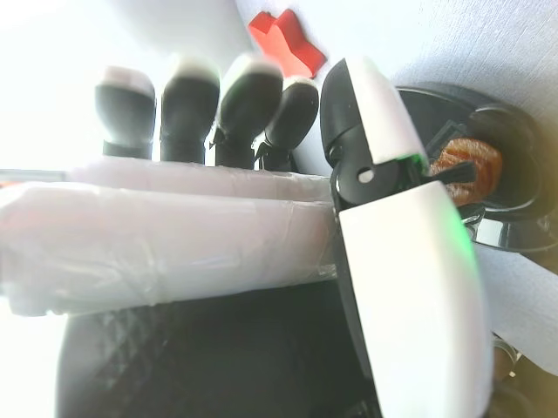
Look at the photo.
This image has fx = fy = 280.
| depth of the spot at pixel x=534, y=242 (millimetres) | 163 |
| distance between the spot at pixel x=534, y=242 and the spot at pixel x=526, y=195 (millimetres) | 38 |
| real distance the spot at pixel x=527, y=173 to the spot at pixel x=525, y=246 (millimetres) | 60 |
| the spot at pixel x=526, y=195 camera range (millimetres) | 147 |
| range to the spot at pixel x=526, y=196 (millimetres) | 147 |
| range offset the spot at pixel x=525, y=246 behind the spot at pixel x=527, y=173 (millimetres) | 32 |
